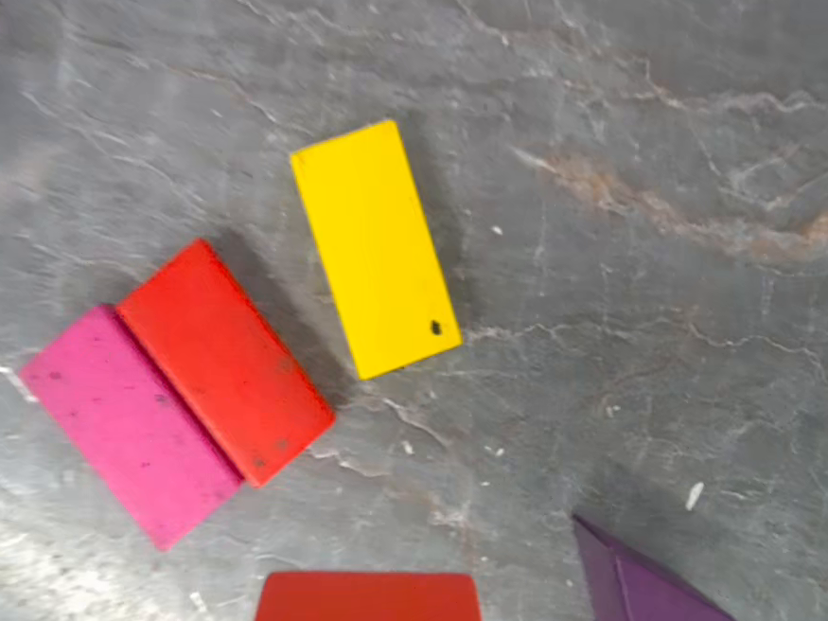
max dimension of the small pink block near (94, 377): 6.0 centimetres
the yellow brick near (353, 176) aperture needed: 3.0 centimetres
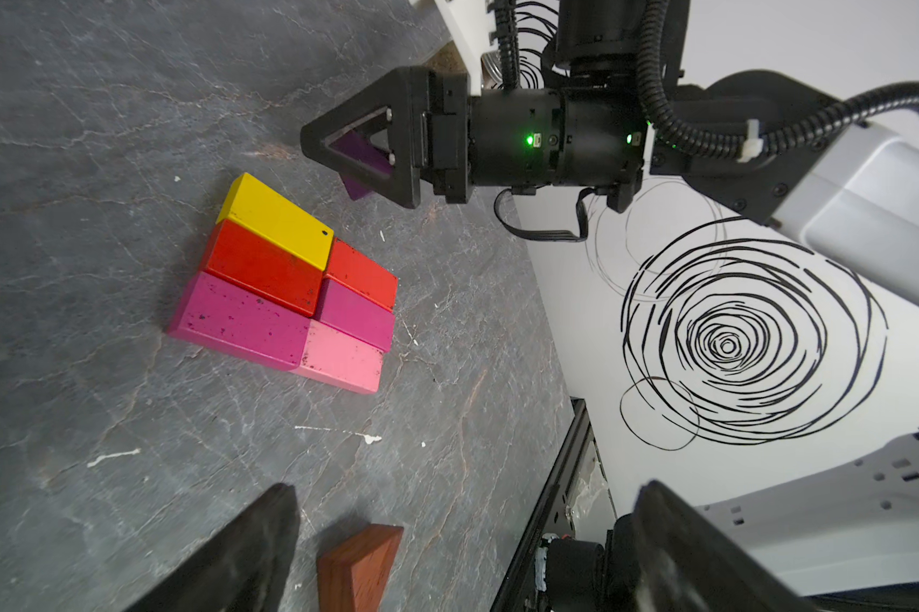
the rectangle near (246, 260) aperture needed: 2.9 centimetres
